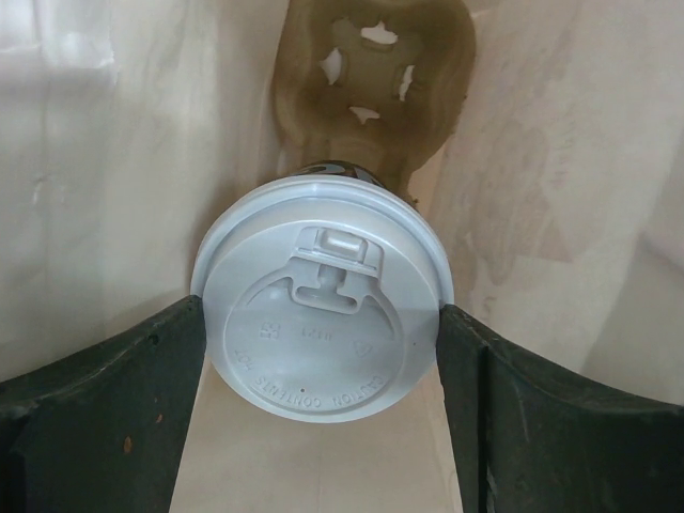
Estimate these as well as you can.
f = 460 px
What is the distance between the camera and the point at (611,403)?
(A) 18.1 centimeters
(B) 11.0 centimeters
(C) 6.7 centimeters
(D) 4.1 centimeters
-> C
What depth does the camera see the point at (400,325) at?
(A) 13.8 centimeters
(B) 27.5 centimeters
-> A
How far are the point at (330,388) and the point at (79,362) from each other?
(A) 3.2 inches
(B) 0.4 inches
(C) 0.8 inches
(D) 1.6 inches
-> A
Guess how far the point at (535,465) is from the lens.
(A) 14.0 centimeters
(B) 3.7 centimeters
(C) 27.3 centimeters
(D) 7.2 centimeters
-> D
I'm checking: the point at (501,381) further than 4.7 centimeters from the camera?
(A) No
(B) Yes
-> B
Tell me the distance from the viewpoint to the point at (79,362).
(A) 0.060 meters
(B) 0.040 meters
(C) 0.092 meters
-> C
